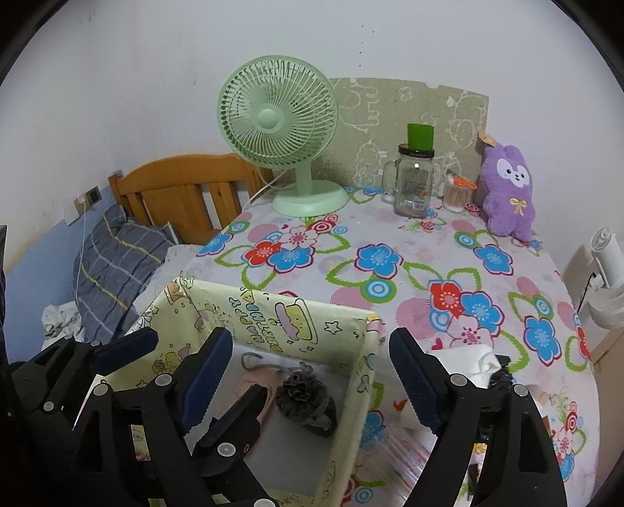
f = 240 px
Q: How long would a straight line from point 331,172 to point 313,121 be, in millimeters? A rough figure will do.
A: 269
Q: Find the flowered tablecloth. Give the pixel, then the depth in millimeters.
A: 390,250, 373 mm
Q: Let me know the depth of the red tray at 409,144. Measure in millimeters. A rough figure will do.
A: not in this picture
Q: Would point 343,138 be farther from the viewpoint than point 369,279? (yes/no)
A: yes
